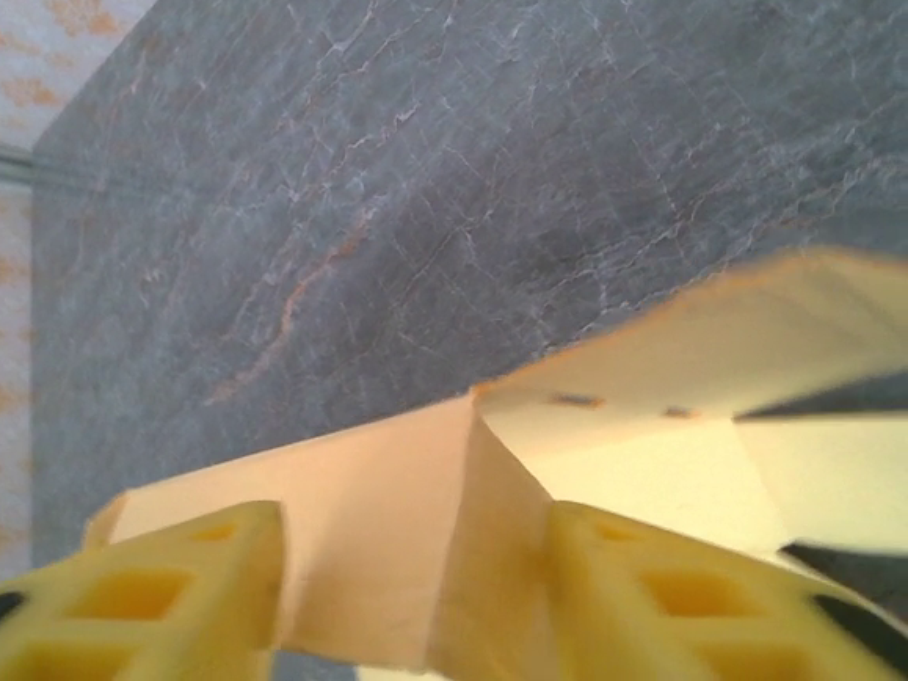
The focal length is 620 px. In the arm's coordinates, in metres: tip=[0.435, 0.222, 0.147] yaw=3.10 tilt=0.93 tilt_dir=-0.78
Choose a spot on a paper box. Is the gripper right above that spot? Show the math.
Paper box: pixel (375, 509)
Going straight down, the gripper lands at: (414, 530)
Offset right in the image ≈ -0.012 m
Offset up in the image ≈ 0.001 m
Image right, in the arm's axes = (cos(yaw), sin(yaw)) = (cos(3.10), sin(3.10)) = (-0.999, 0.042)
Image up, in the arm's axes = (-sin(yaw), cos(yaw)) = (-0.042, -0.999)
Move = offset right × image right + offset up × image up = -0.012 × (-0.999, 0.042) + 0.001 × (-0.042, -0.999) = (0.012, -0.002) m
Goal = tip + move = (0.435, 0.222) + (0.012, -0.002) = (0.447, 0.220) m
Distance to move = √(0.012² + (-0.002)²) = 0.012 m
Lined up (within 0.02 m)? 0.012 < 0.02, so yes
